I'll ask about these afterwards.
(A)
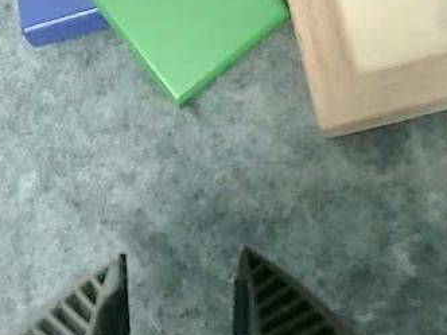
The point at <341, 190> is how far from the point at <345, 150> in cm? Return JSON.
{"answer_cm": 1.0}
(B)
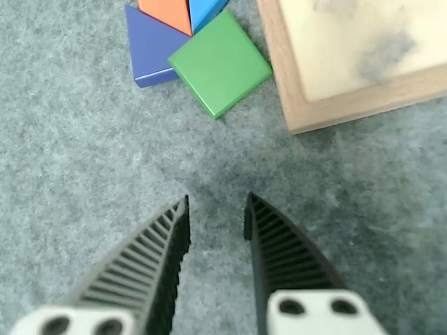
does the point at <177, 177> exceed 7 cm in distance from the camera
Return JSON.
{"answer": true}
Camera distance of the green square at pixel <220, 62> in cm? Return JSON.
{"answer_cm": 14.3}
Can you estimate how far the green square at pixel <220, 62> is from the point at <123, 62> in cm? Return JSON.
{"answer_cm": 5.9}
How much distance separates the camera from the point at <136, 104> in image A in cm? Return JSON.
{"answer_cm": 15.5}
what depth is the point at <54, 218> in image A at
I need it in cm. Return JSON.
{"answer_cm": 15.4}
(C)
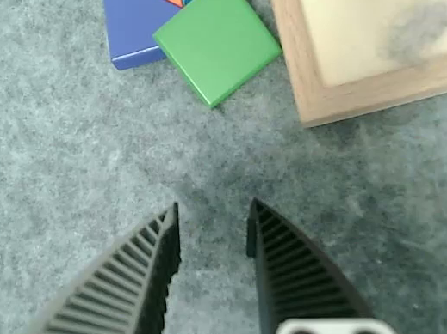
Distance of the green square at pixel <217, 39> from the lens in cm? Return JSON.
{"answer_cm": 14.3}
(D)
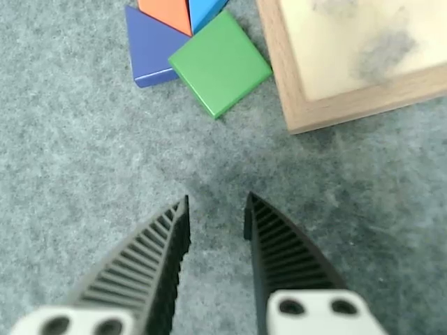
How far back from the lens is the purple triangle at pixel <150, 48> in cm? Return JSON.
{"answer_cm": 16.0}
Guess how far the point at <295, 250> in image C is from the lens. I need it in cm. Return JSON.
{"answer_cm": 10.3}
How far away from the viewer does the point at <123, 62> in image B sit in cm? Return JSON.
{"answer_cm": 16.9}
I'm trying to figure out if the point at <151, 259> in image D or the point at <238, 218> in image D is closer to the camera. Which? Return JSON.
{"answer": "point at <151, 259> in image D"}
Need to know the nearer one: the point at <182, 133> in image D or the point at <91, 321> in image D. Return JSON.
{"answer": "point at <91, 321> in image D"}
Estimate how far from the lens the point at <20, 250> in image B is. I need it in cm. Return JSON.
{"answer_cm": 17.2}
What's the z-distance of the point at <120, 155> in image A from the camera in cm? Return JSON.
{"answer_cm": 15.3}
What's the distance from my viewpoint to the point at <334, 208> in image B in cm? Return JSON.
{"answer_cm": 13.4}
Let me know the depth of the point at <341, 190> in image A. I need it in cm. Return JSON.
{"answer_cm": 14.1}
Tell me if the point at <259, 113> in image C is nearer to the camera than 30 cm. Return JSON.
{"answer": true}
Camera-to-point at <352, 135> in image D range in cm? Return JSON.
{"answer_cm": 13.6}
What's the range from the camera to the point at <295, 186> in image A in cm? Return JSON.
{"answer_cm": 14.3}
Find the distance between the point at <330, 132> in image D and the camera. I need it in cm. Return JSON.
{"answer_cm": 13.9}
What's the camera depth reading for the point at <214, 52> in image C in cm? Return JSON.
{"answer_cm": 14.3}
